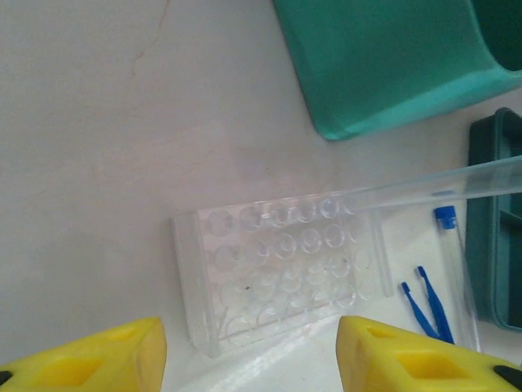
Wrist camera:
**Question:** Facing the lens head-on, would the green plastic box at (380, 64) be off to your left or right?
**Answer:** left

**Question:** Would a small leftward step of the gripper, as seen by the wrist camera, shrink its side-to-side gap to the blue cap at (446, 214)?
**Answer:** no

